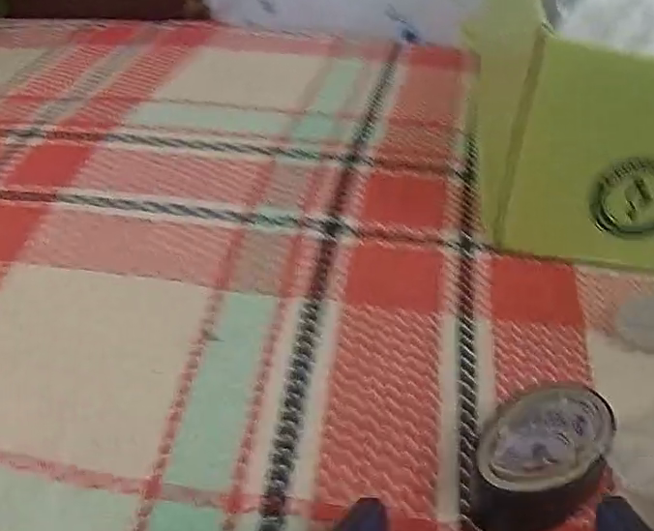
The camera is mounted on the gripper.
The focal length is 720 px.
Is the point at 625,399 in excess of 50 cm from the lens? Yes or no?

no

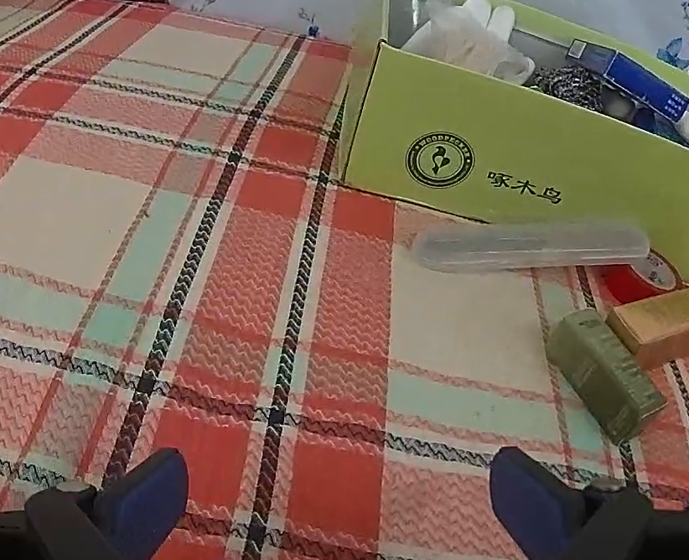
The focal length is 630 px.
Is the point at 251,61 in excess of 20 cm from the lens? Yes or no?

yes

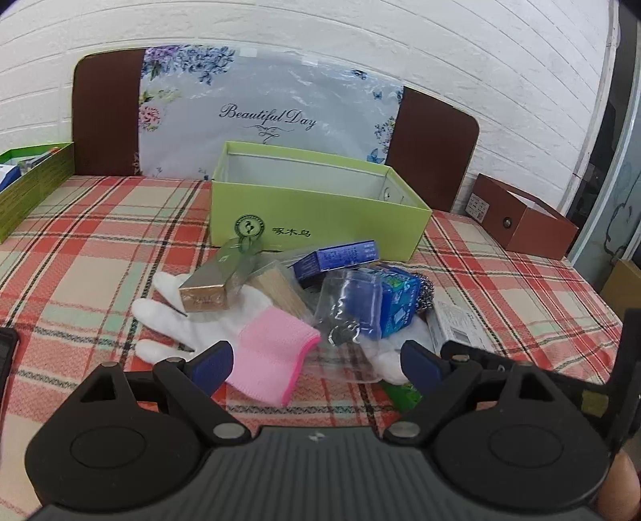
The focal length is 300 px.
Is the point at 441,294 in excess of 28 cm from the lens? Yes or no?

yes

